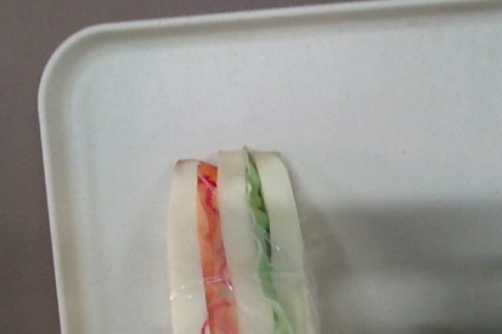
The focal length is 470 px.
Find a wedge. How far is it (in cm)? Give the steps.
Pixel: (247, 324)
Opposite edges: (172, 324), (316, 313)
Size in pixels = √((316 − 172)² + (324 − 313)²) = 144 px
Real size ≈ 4.6 cm
Depth = focal length × real size ÷ size in pixels = 470 × 4.6 ÷ 144 = 15.0 cm
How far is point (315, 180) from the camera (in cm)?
20.4
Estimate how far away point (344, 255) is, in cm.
20.6
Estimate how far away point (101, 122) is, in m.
0.212
